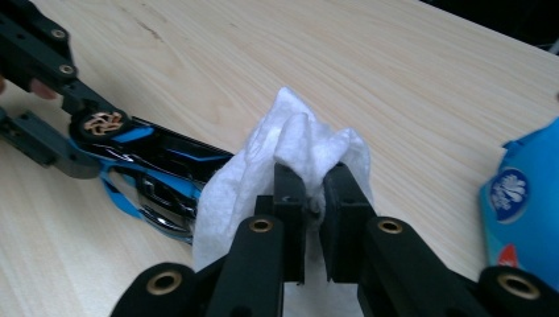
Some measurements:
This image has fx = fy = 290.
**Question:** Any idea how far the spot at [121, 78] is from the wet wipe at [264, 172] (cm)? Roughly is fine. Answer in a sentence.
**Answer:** From the spot at [121, 78] to the wet wipe at [264, 172] it is 23 centimetres.

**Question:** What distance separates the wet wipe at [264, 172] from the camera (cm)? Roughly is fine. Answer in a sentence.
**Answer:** Measured from the camera, the wet wipe at [264, 172] is 9 centimetres away.

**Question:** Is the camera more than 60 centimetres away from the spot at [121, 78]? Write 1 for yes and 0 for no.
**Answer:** 0

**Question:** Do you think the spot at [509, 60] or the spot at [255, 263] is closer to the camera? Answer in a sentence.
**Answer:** Comparing how far the spot at [509, 60] and the spot at [255, 263] are from the camera, the nearer is the spot at [255, 263].

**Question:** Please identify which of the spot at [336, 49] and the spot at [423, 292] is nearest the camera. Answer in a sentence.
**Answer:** Looking at the spot at [336, 49] and the spot at [423, 292], the camera sits closer to the spot at [423, 292].

